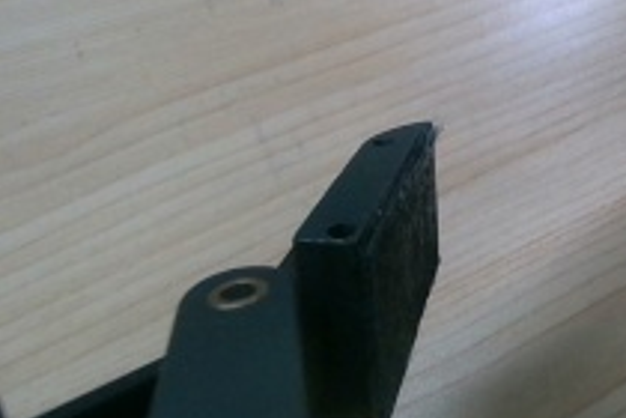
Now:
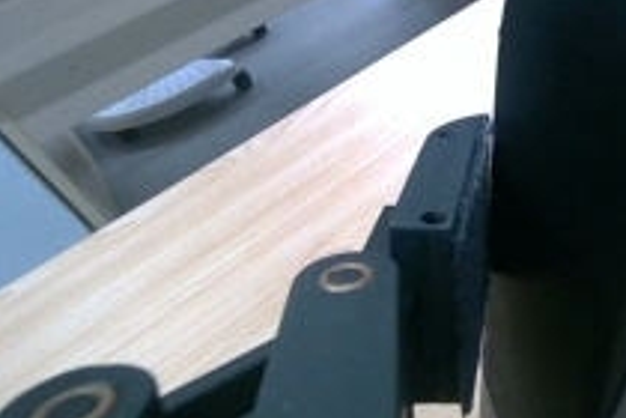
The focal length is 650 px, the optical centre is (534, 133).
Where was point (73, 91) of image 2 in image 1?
out of view
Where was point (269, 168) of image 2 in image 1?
out of view
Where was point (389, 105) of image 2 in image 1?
out of view
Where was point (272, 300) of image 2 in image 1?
out of view
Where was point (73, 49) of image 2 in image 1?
out of view
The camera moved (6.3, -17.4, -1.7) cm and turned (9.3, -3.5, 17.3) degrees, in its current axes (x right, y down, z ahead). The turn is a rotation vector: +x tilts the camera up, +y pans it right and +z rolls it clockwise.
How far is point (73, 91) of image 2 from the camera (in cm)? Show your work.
Match in image 1: out of view, so can't triangulate
Depth ≈ 123.0 cm
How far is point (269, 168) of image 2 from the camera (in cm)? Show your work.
Match in image 1: out of view, so can't triangulate
Depth ≈ 48.3 cm
